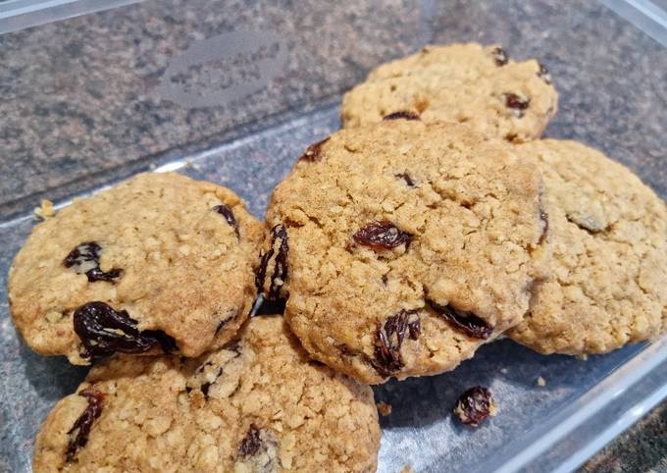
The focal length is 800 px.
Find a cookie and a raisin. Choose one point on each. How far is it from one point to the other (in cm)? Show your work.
Cookie: pixel (403, 246), depth ~ 19.8 cm
Raisin: pixel (115, 332), depth ~ 19.1 cm
Offset in the image plane ~ 7.2 cm
Depth offset = 19.8 - 19.1 = 0.7 cm
Distance = sqrt(offset in the image plane**2 + depth offset**2) = sqrt(7.2**2 + 0.7**2) = 7.2 cm
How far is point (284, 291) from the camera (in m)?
0.20
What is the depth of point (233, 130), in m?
0.28
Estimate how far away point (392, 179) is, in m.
0.21
